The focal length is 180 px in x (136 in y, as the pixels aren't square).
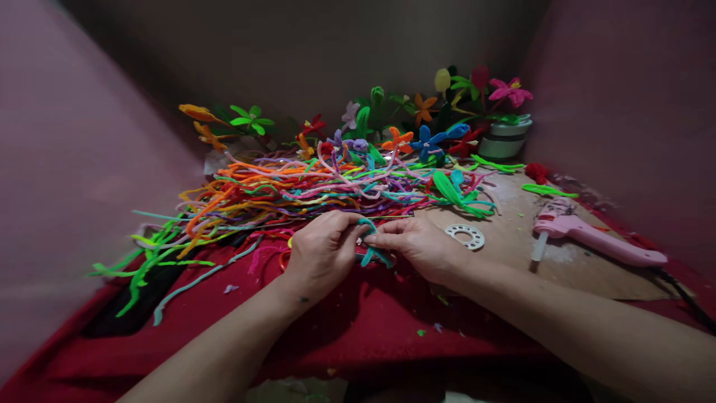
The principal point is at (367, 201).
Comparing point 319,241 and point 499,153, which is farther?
point 499,153

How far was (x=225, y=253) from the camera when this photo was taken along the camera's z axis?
0.297m

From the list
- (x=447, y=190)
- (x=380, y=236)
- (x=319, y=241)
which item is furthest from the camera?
(x=447, y=190)

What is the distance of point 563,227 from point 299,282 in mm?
318

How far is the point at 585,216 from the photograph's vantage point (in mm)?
259

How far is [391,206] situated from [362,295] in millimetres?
189

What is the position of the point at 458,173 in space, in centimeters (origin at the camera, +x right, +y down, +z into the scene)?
(17.2, -7.0, 33.6)

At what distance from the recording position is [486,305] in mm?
160

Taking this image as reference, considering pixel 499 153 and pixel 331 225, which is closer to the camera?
pixel 331 225

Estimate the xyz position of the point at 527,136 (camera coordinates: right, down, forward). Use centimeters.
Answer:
(32.8, -17.5, 36.3)

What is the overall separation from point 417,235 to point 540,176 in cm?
32.7

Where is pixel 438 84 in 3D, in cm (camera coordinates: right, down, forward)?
(14.3, -31.0, 35.7)

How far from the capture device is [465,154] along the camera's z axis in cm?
40.9

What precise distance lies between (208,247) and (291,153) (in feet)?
1.107

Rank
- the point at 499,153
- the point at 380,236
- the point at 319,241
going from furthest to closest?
the point at 499,153 → the point at 380,236 → the point at 319,241

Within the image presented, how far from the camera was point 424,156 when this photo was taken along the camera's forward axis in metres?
0.400

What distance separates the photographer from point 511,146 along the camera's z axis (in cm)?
37.9

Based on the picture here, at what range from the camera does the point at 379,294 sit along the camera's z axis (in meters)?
0.216

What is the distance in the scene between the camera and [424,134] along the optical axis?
374 millimetres

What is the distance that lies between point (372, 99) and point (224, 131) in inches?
13.95

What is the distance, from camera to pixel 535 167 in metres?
0.338

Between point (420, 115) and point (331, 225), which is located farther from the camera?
point (420, 115)

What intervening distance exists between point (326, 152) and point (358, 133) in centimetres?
11.1
